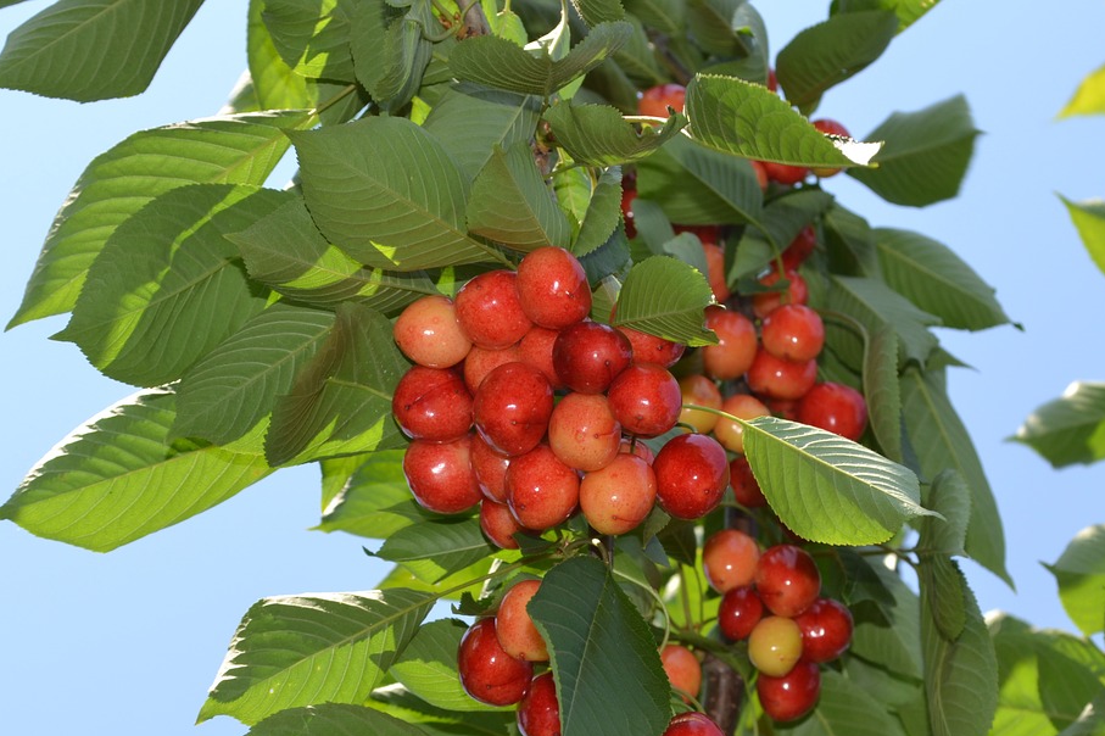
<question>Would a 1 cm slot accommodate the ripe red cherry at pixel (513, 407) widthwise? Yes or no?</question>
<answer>no</answer>
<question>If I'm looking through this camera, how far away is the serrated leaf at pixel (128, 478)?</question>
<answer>It's 54.7 cm away.</answer>
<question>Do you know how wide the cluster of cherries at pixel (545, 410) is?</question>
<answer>It's about 8.3 cm across.</answer>
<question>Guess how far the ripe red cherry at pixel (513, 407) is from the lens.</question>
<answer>It's 48.8 cm away.</answer>
